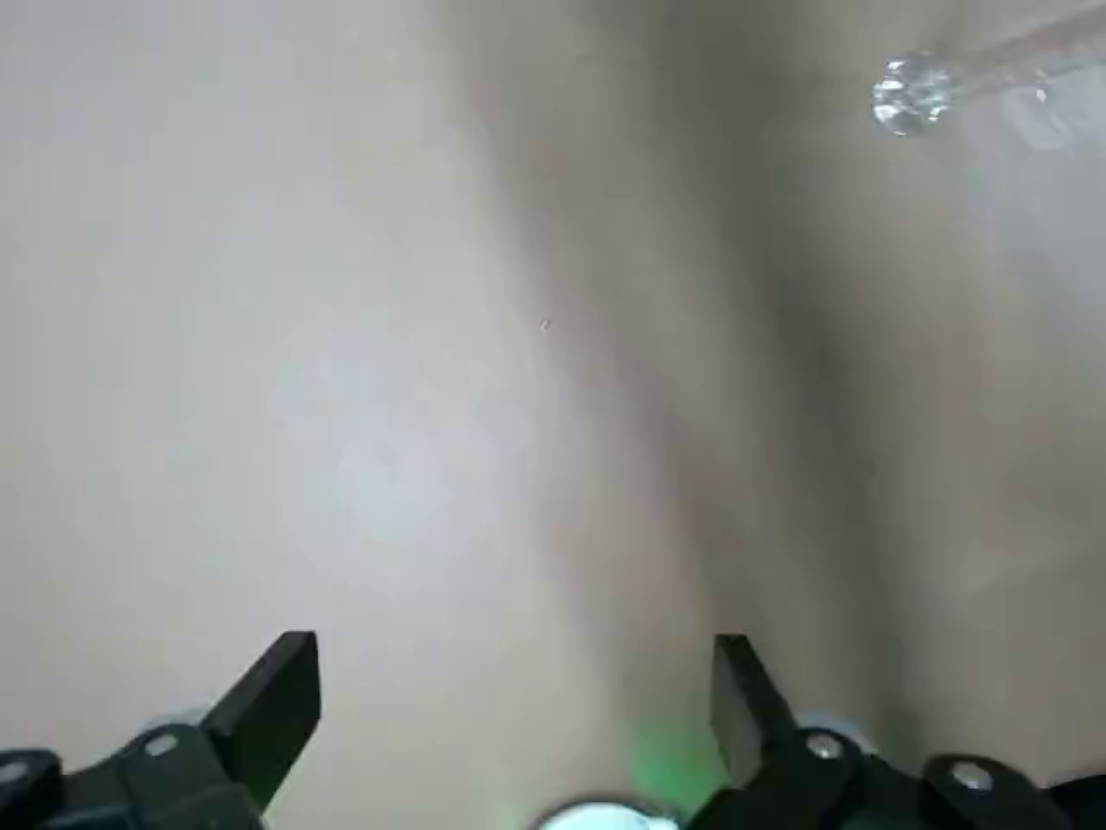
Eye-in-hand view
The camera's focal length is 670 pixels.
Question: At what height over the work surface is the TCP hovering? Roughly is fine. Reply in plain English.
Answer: The fingertips are 0.40 m off the work surface.

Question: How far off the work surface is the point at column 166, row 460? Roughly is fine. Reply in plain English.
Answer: The point at column 166, row 460 is 0.00 m above the work surface.

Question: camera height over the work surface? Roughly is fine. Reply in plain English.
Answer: The camera is 0.53 m above the work surface.

